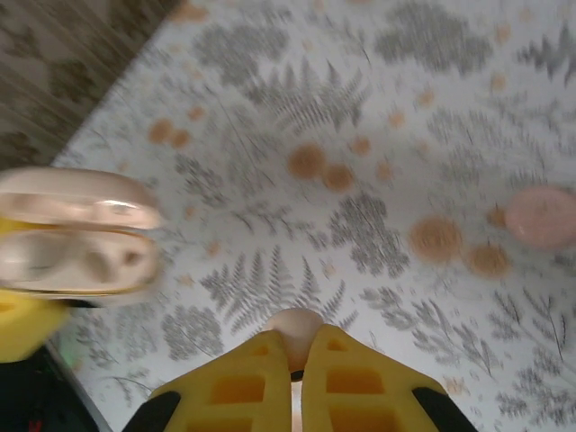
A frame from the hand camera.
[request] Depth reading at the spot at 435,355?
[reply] 0.263 meters
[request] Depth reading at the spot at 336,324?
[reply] 0.296 meters
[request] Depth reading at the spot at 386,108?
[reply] 0.354 meters
